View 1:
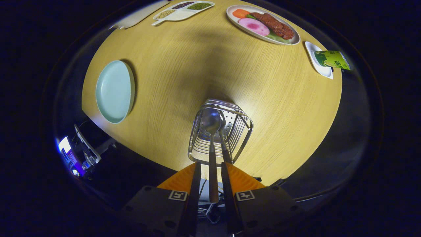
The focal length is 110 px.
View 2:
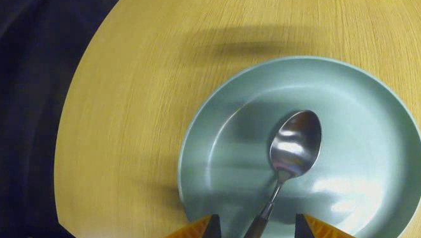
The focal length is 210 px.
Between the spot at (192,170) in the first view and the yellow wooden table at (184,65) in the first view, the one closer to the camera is the spot at (192,170) in the first view.
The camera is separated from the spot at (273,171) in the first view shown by 300 mm.
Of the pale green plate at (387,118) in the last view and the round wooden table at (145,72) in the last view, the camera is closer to the pale green plate.
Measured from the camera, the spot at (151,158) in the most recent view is 226 mm away.
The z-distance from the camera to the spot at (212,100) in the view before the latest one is 194 mm.
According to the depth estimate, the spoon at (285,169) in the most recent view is 157 mm from the camera.
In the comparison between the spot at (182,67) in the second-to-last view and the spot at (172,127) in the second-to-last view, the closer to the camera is the spot at (182,67) in the second-to-last view.
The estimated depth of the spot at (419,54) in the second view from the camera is 135 mm.
